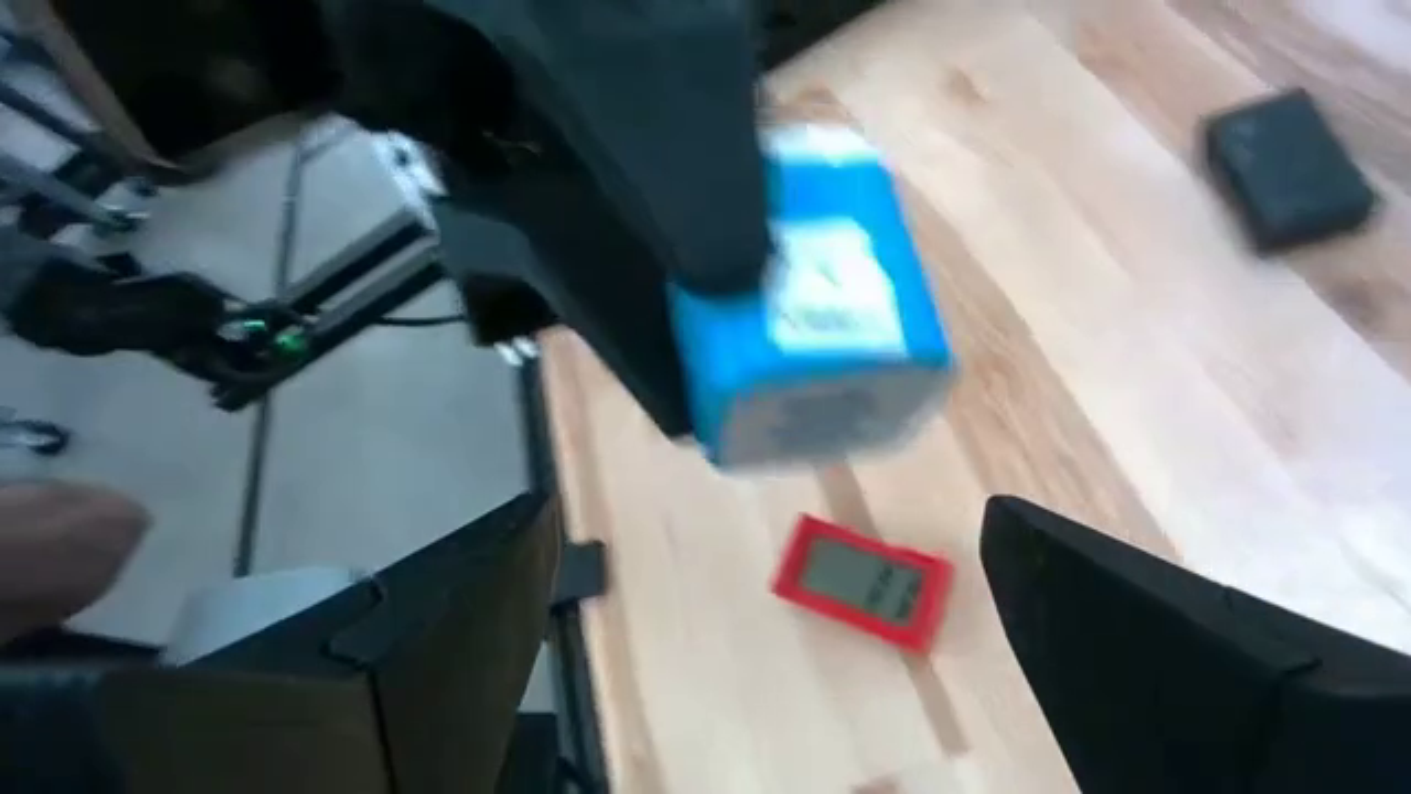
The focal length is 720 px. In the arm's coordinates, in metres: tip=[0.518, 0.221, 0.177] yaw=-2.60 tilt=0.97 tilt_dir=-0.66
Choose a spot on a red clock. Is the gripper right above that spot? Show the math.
Red clock: at (869, 583)
Going straight down, the gripper lands at: (983, 683)
Gap right in the image ≈ -0.033 m
Gap up in the image ≈ 0.036 m
Image right, in the arm's axes = (cos(yaw), sin(yaw)) = (cos(-2.60), sin(-2.60)) = (-0.857, -0.516)
Image up, in the arm's axes = (-sin(yaw), cos(yaw)) = (0.516, -0.857)
Move = gap right × image right + gap up × image up = -0.033 × (-0.857, -0.516) + 0.036 × (0.516, -0.857) = (0.047, -0.014) m
Target = tip + move = (0.518, 0.221) + (0.047, -0.014) = (0.565, 0.207) m
Length of the move = √(0.047² + (-0.014)²) = 0.049 m
Lined up (within 0.02 m)? 0.049 ≥ 0.02, so no
